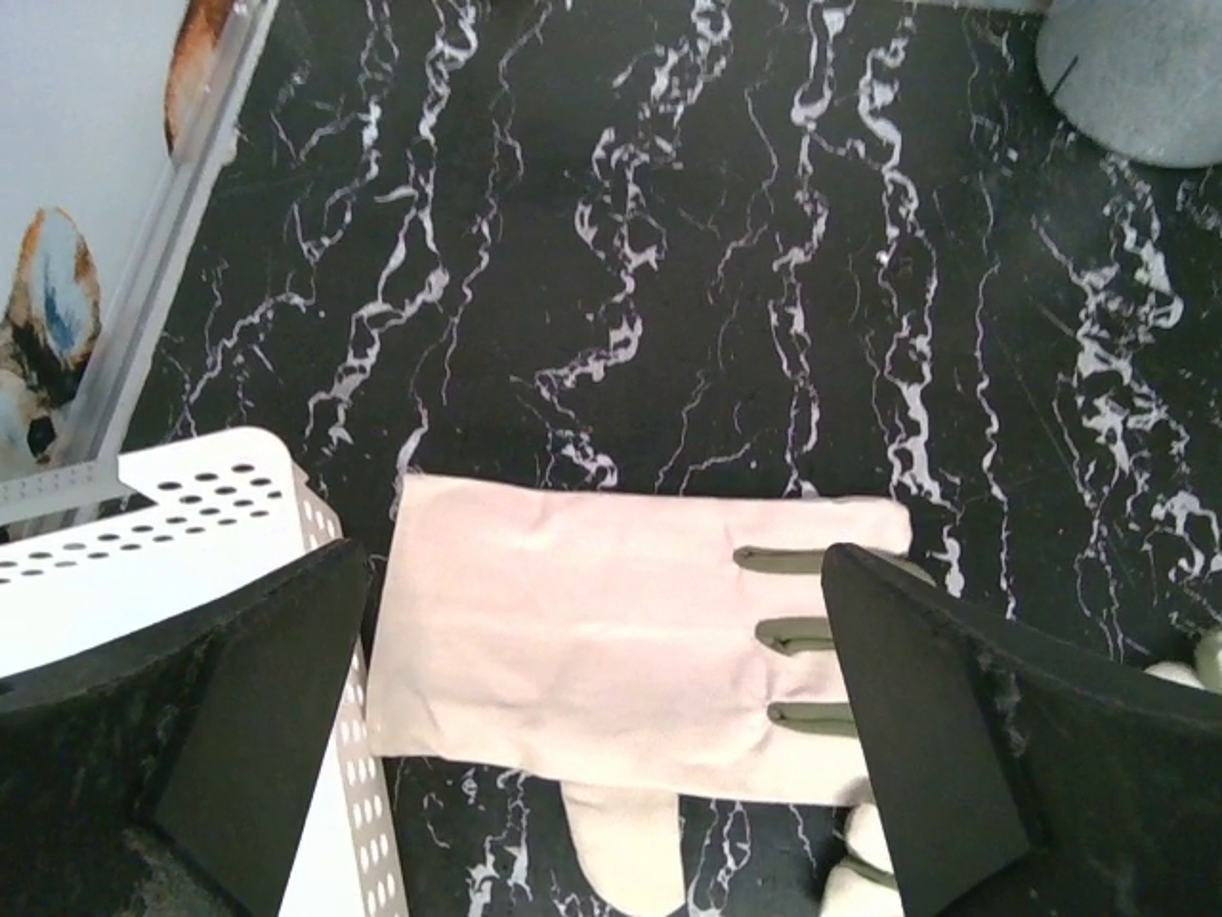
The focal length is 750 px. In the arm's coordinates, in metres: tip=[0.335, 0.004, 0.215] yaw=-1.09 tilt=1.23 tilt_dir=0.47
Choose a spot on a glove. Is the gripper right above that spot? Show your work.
Glove: pixel (621, 648)
Spot straight below the gripper: (586, 659)
Gap right in the image ≈ 0.015 m
Gap up in the image ≈ 0.005 m
Image right, in the arm's axes = (cos(yaw), sin(yaw)) = (cos(-1.09), sin(-1.09)) = (0.462, -0.887)
Image up, in the arm's axes = (-sin(yaw), cos(yaw)) = (0.887, 0.462)
Move = gap right * image right + gap up * image up = 0.015 * (0.462, -0.887) + 0.005 * (0.887, 0.462) = (0.011, -0.011) m
New position = tip + move = (0.335, 0.004) + (0.011, -0.011) = (0.346, -0.007) m
Distance to move = sqrt(0.011^2 + (-0.011)^2) = 0.016 m
Lined up (within 0.02 m)? 0.016 < 0.02, so yes
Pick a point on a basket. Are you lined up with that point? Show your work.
Basket: pixel (231, 514)
Spot straight below the gripper: (586, 659)
Gap right in the image ≈ -0.158 m
Gap up in the image ≈ 0.060 m
Image right, in the arm's axes = (cos(yaw), sin(yaw)) = (cos(-1.09), sin(-1.09)) = (0.462, -0.887)
Image up, in the arm's axes = (-sin(yaw), cos(yaw)) = (0.887, 0.462)
Move = gap right * image right + gap up * image up = -0.158 * (0.462, -0.887) + 0.060 * (0.887, 0.462) = (-0.020, 0.168) m
New position = tip + move = (0.335, 0.004) + (-0.020, 0.168) = (0.315, 0.172) m
Distance to move = sqrt((-0.020)^2 + 0.168^2) = 0.169 m
Lined up (within 0.02 m)? 0.169 >= 0.02, so no
